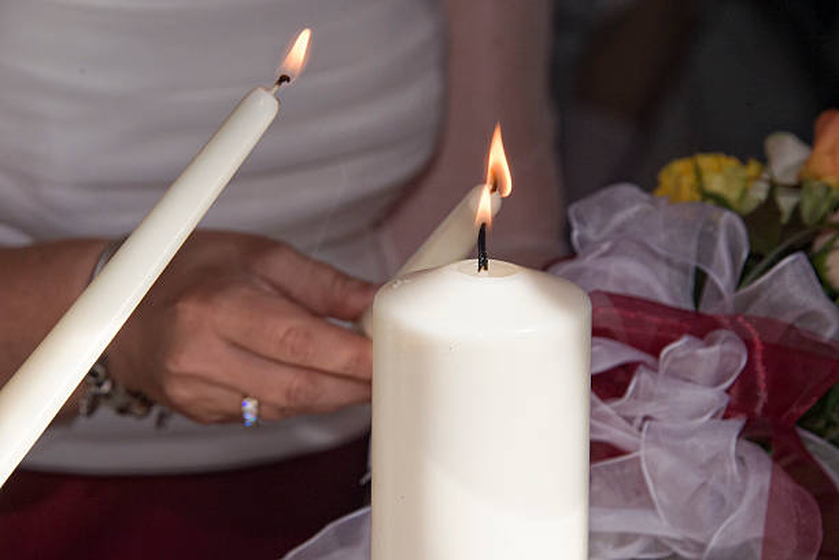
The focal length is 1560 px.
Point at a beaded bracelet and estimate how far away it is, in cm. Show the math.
Location: (100, 371)
Endpoints: (106, 246), (118, 413)
Size in pixels = sqrt((118 - 106)^2 + (413 - 246)^2) = 167 px
Physical size: about 7.8 cm
Depth = focal length * physical size / size in pixels = 1560 * 7.8 / 167 = 72.9 cm
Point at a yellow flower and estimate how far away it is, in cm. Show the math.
Location: (710, 180)
Endpoints: (658, 177), (754, 183)
Size in pixels = sqrt((754 - 658)^2 + (183 - 177)^2) = 96 px
Physical size: about 4.0 cm
Depth = focal length * physical size / size in pixels = 1560 * 4.0 / 96 = 65.0 cm
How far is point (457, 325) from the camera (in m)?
0.419
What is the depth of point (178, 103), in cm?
80.2
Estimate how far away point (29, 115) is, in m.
0.792
